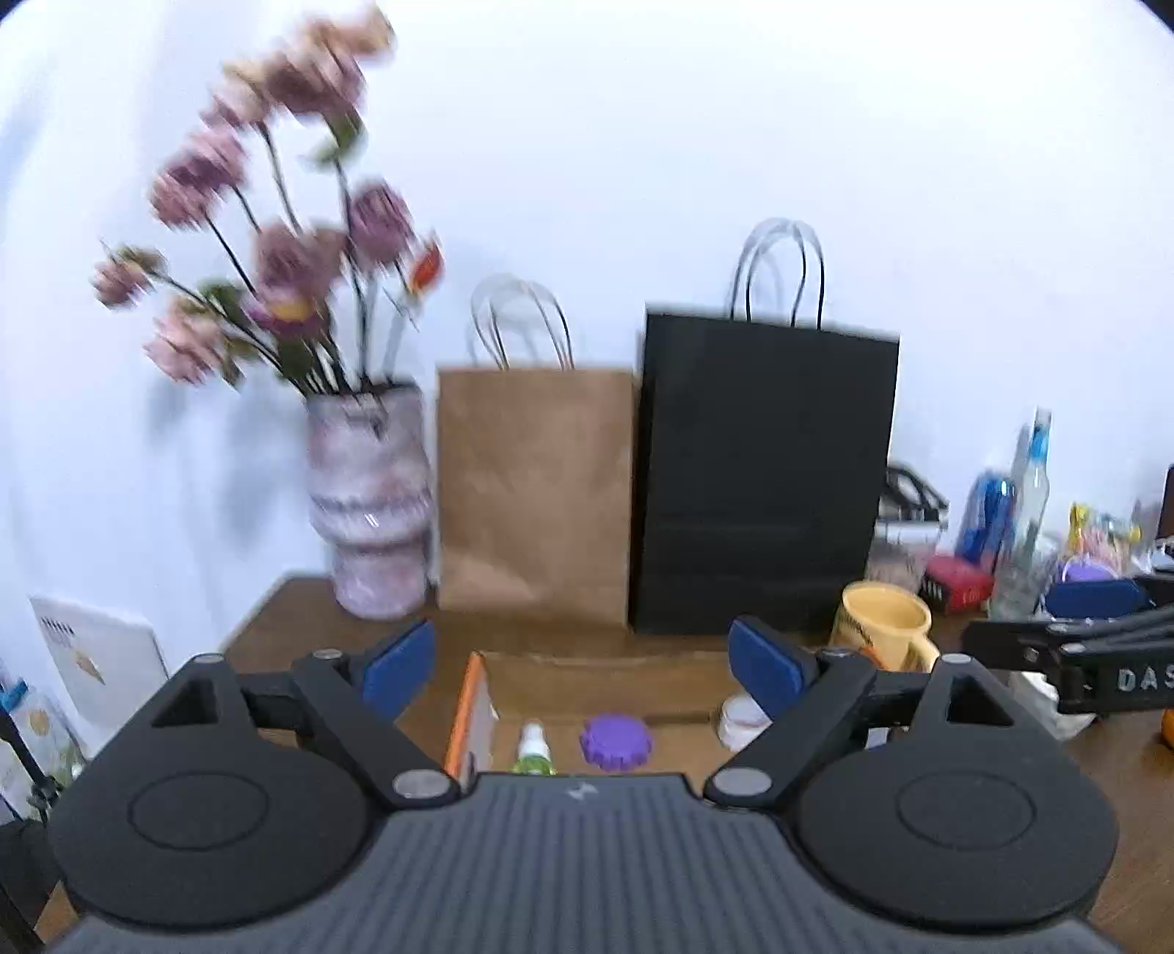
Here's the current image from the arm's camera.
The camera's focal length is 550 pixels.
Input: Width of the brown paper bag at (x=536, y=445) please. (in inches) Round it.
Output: 8 inches.
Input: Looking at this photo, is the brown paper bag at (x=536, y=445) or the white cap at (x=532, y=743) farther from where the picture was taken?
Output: The brown paper bag.
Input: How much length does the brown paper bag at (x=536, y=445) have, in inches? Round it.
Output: 14 inches.
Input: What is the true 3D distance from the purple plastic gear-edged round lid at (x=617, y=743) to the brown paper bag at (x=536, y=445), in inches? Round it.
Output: 12 inches.
